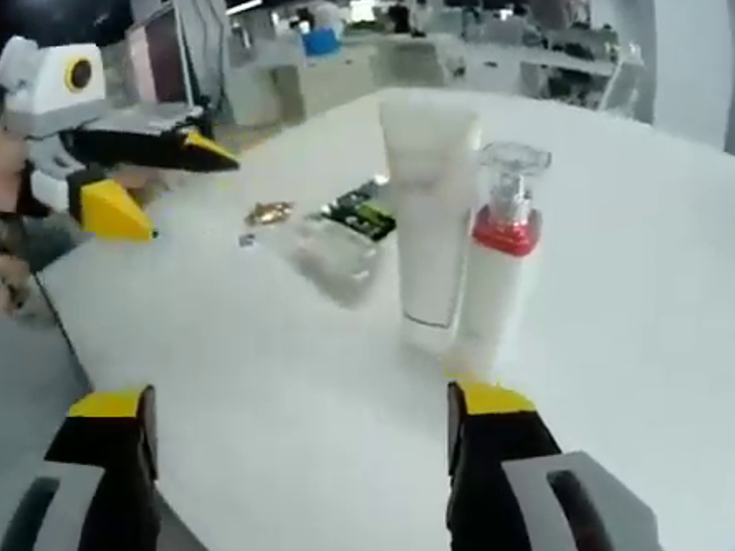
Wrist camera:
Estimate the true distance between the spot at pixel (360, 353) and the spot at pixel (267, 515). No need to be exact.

about 15 cm

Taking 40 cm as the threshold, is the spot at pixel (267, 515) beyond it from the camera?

no

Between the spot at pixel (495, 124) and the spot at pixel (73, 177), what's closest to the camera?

the spot at pixel (73, 177)

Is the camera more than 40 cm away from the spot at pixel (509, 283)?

no

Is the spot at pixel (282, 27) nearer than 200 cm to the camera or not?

no

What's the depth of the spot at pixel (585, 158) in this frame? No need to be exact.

about 55 cm

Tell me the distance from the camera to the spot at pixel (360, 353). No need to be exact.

about 29 cm

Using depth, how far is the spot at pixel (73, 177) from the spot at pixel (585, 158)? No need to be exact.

about 73 cm

